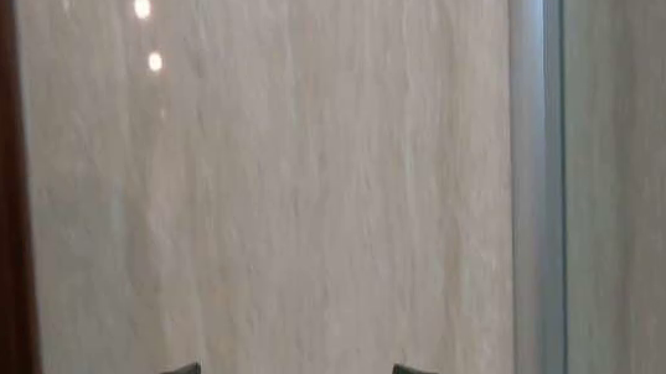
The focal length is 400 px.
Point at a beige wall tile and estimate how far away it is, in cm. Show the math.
Location: (273, 187)
Opposite edges: (33, 237), (509, 229)
Apparent size = √((509 - 33)² + (237 - 229)²) = 476 px
Physical size ≈ 47.2 cm
Distance from the camera = focal length · physical size / apparent size = 400 · 47.2 / 476 = 39.7 cm
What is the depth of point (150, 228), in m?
0.35
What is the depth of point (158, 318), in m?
0.35
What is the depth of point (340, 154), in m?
0.39
